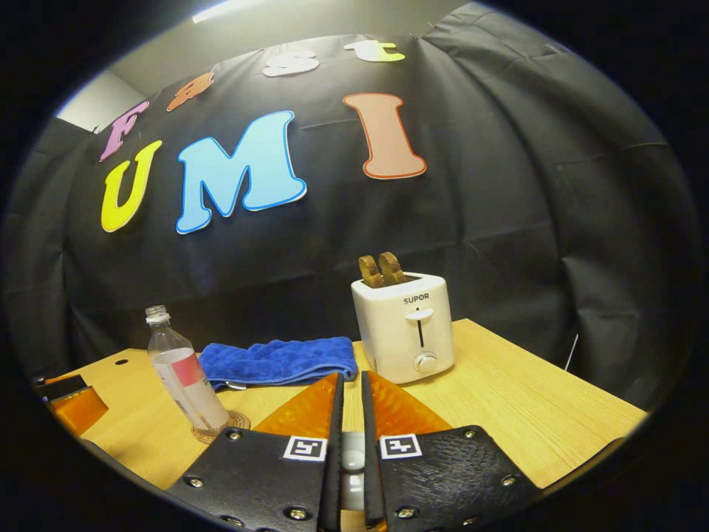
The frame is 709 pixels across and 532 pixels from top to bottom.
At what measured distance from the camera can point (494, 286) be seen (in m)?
0.476

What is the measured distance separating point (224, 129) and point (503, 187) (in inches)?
29.01

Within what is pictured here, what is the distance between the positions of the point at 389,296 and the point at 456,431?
226 millimetres

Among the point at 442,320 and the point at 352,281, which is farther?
the point at 352,281

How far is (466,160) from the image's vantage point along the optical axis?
1.642 feet

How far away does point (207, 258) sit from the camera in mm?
460

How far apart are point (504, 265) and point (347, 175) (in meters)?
0.422

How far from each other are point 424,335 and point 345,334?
0.241 meters

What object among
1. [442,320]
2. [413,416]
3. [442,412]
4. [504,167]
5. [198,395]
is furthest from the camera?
[504,167]

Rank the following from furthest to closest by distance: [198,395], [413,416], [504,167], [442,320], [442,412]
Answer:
[504,167] > [442,320] > [442,412] > [198,395] > [413,416]

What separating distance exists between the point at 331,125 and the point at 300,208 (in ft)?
0.865

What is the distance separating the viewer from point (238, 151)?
18.27 inches

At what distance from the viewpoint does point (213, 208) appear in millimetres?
458

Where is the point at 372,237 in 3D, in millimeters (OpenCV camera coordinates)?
(38, -68, 490)

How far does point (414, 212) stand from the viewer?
0.501 m

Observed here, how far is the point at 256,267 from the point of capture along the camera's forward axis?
0.468 metres

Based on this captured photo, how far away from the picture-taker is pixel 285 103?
483 mm

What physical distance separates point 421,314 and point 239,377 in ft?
1.028

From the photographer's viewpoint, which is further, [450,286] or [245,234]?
[450,286]

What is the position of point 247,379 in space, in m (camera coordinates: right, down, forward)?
(-0.178, 0.214, 0.323)

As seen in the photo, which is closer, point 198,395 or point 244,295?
point 198,395

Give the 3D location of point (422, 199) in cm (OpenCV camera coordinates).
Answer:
(15.6, -17.3, 50.3)

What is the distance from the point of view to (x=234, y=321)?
1.551 ft
